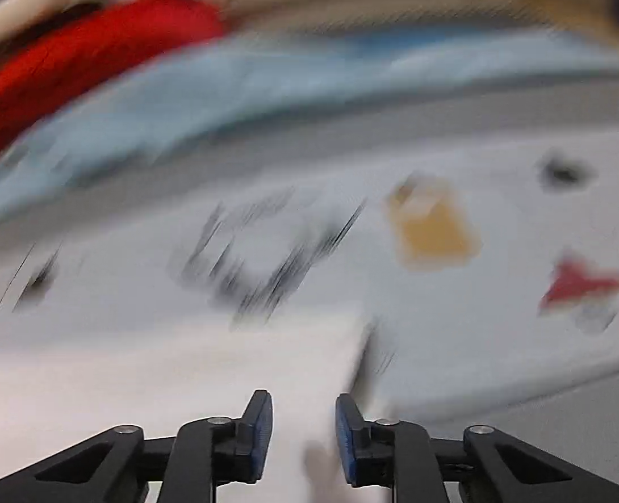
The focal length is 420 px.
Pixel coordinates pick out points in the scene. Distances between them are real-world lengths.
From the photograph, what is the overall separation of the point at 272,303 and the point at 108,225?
0.30m

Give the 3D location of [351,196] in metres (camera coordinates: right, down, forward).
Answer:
(0.041, -0.054, 0.415)

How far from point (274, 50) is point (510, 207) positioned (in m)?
0.45

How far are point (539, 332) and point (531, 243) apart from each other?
93 millimetres

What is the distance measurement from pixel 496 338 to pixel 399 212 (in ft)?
0.52

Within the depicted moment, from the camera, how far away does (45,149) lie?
66.2 cm

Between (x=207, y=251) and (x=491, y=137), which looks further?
(x=491, y=137)

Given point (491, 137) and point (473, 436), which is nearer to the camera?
point (473, 436)

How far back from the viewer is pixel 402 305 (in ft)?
0.97

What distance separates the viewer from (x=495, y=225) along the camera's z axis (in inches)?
13.39

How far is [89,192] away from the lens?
0.61 meters

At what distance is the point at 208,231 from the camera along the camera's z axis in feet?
1.40

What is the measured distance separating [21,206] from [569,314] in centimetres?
83.3

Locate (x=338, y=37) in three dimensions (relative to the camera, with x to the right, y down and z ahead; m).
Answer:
(0.071, -0.527, 0.945)

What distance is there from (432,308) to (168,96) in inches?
21.17

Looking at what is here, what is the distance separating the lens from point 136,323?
0.34 metres

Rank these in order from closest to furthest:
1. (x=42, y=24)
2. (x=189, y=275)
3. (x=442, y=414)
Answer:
(x=442, y=414), (x=189, y=275), (x=42, y=24)

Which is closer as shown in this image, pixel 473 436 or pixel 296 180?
pixel 473 436

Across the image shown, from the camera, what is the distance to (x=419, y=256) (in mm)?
330

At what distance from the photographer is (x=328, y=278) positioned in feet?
1.10

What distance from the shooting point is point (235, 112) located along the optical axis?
0.59 meters

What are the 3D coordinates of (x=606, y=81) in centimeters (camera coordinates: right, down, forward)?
(50.6, -31.2, 56.0)

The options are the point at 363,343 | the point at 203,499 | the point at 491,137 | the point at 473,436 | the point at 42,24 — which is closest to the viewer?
the point at 203,499
